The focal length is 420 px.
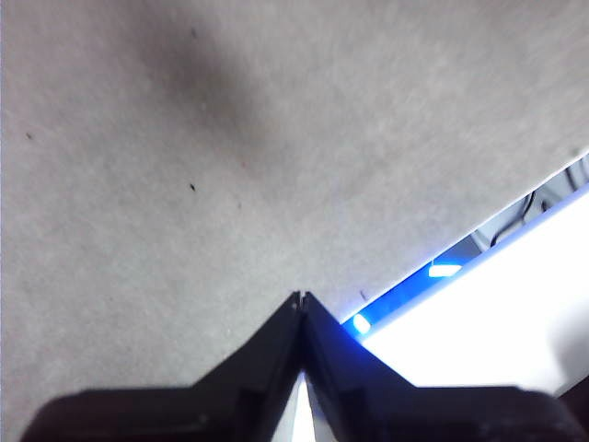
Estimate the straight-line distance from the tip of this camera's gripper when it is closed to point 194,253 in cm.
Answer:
20.7

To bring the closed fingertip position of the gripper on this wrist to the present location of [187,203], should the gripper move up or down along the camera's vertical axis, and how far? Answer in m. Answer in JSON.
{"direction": "up", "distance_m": 0.041}

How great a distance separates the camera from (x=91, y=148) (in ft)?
1.04

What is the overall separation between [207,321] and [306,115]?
180mm

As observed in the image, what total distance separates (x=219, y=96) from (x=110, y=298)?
0.576 feet

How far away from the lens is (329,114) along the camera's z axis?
33.7 centimetres

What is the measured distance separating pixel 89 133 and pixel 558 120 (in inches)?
14.96

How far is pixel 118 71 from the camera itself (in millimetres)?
323

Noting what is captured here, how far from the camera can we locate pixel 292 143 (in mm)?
333

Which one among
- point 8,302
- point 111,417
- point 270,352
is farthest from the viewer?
point 8,302

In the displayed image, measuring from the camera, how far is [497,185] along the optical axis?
348 millimetres

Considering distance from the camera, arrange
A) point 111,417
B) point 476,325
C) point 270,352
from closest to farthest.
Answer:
point 111,417 < point 270,352 < point 476,325

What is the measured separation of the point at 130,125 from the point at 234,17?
0.12 metres

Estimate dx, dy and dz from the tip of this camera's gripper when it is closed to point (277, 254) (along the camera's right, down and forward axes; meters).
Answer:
(-0.019, -0.001, 0.196)

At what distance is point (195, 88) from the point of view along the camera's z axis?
1.075ft

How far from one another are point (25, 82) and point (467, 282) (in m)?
0.38

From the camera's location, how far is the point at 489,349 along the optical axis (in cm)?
35.1

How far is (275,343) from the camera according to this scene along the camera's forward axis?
0.315 ft

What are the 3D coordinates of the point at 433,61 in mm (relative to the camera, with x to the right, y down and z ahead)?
(110, -133, 348)

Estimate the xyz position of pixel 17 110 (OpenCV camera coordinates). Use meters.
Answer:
(-0.213, -0.084, 0.314)

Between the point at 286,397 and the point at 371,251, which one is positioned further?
the point at 371,251

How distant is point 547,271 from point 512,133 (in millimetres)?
121

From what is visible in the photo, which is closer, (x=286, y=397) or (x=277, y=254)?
(x=286, y=397)

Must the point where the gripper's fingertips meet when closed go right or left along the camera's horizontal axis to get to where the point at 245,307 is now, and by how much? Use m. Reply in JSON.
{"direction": "left", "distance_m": 0.044}

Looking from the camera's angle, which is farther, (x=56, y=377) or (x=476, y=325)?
(x=476, y=325)

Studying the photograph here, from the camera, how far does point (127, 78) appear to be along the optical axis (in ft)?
1.06

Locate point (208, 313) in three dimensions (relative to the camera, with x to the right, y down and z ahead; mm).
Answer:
(-71, 71, 321)
